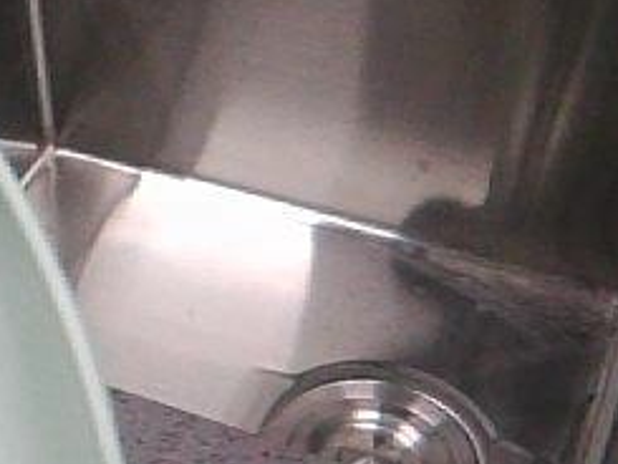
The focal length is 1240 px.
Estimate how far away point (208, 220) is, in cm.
71.9
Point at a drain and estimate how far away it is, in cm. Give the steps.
Position in the image: (384, 422)
Edges: (292, 391), (486, 453)
Size in the image = sqrt((486 - 292)**2 + (453 - 391)**2) = 204 px
Physical size ~ 10.0 cm
Distance = focal length * physical size / size in the image = 1240 * 10.0 / 204 = 60.8 cm
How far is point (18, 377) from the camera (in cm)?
15.1
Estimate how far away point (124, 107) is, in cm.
73.0
